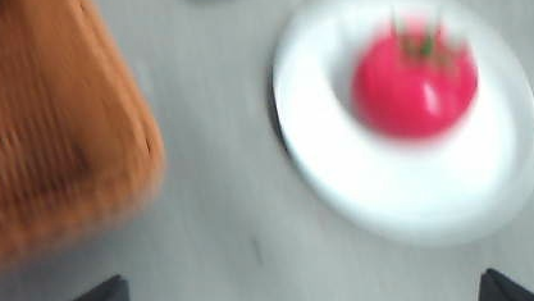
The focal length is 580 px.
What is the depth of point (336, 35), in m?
0.416
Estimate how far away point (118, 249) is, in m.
0.322
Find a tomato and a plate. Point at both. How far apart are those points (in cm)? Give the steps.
Tomato: pixel (414, 81), depth ≈ 35.5 cm
Plate: pixel (451, 194), depth ≈ 38.3 cm
Offset in the image plane ≈ 7.7 cm
Depth offset = 38.3 − 35.5 = 2.8 cm
Distance = √(offset in the image plane² + depth offset²) = √(7.7² + 2.8²) = 8.2 cm
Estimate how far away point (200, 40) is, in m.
0.393
